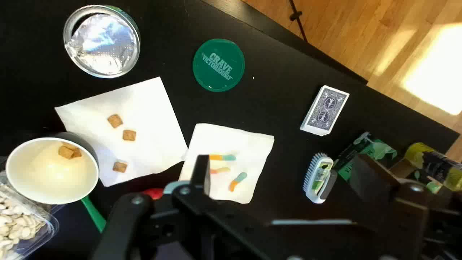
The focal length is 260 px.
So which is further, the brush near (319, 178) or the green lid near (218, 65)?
brush
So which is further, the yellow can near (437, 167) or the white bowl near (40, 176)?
yellow can
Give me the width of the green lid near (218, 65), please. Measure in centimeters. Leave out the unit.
8.8
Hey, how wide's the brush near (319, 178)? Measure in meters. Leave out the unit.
0.061
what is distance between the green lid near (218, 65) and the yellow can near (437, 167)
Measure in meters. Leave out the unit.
0.492
